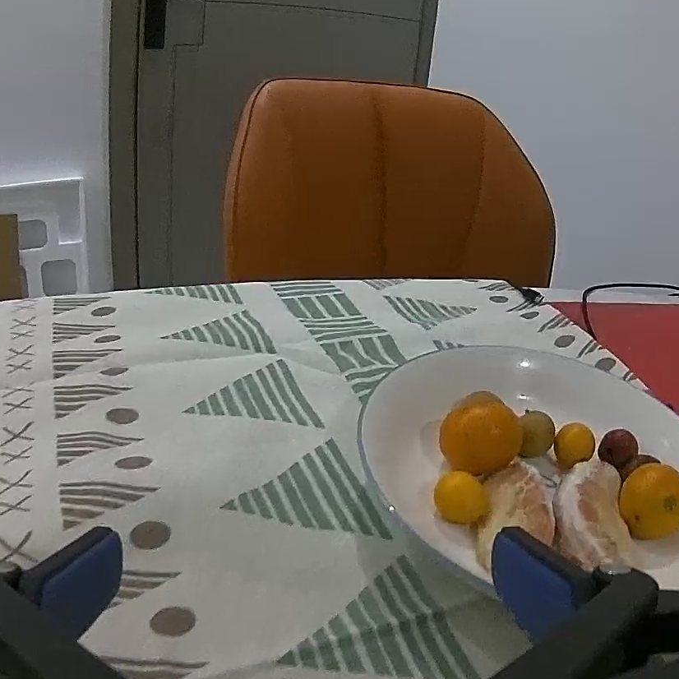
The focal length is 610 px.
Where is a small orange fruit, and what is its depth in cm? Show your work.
Pixel: (459, 494)
Edge pixels: (449, 471), (470, 524)
Size in pixels = sqrt((470 - 449)**2 + (524 - 471)**2) = 57 px
Actual size ~ 2.7 cm
Depth = focal length * actual size / size in pixels = 610 * 2.7 / 57 = 28.9 cm
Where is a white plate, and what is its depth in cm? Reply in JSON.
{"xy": [404, 413], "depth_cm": 32.5}
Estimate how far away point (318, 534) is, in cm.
27.8
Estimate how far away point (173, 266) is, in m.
1.687
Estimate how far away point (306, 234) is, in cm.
70.4
